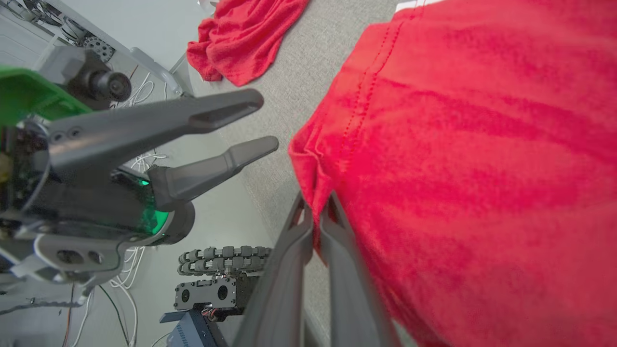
I'm trying to tell which is farther from the camera, point 151,215 or point 158,130. Point 151,215
quick q: point 161,111 farther from cam than point 239,153? Write 1 for yes and 0 for no. 0
Tell me if point 203,185 is nearer to the camera than 30cm. Write 1 for yes and 0 for no. 1
Could you estimate how far point 163,132 is from the camera, in centimeters? About 9.0cm
